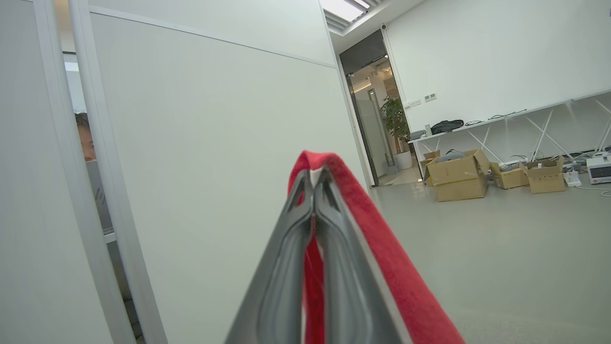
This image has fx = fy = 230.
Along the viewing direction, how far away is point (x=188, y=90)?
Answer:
~61 cm.
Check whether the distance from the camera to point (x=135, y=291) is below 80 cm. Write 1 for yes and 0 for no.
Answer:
1
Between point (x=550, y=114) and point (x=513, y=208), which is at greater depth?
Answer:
Point (x=550, y=114).
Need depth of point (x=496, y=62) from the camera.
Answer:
~257 cm.
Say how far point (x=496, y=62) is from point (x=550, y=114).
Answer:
~79 cm.
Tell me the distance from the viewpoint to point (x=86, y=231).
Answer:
~41 cm.
